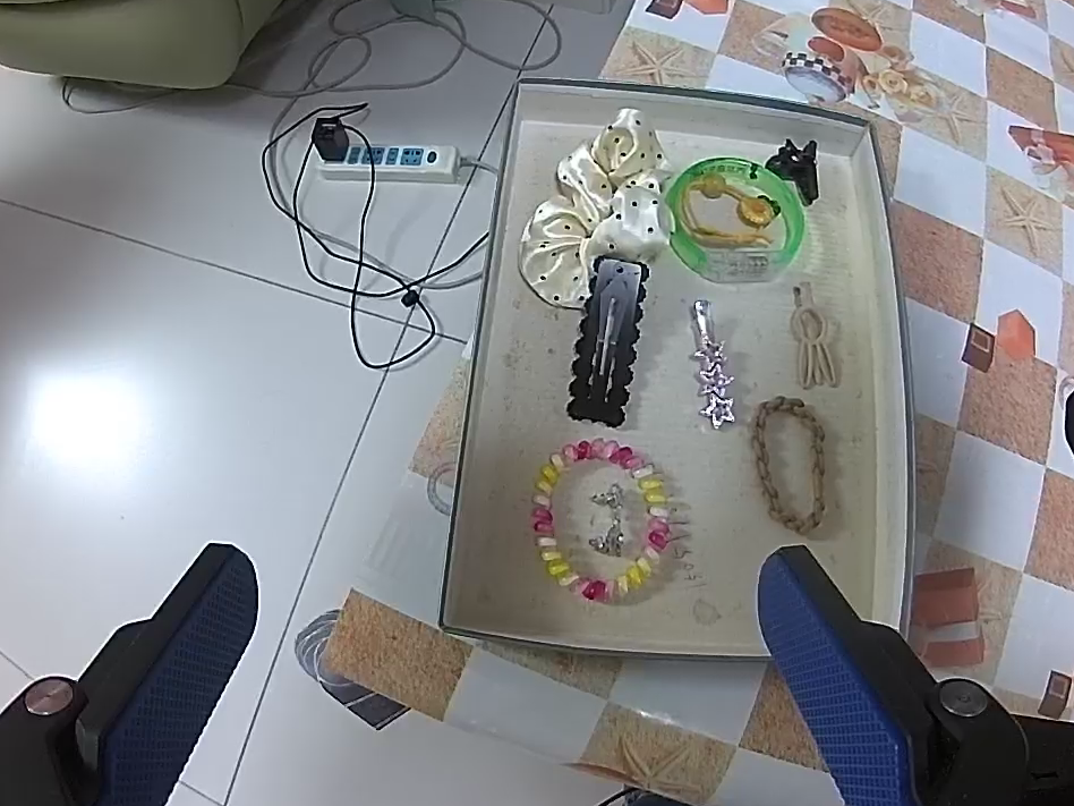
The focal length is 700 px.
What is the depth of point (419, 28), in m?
1.169
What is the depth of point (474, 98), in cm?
110.8
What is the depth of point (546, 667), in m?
0.295
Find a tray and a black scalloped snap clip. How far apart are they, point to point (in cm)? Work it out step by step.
Tray: pixel (697, 607), depth ≈ 29.8 cm
Black scalloped snap clip: pixel (614, 305), depth ≈ 33.5 cm
Gap in the image plane ≈ 14.3 cm
Depth gap = 33.5 - 29.8 = 3.7 cm
Straight-line distance = √(gap in the image plane² + depth gap²) = √(14.3² + 3.7²) = 14.8 cm
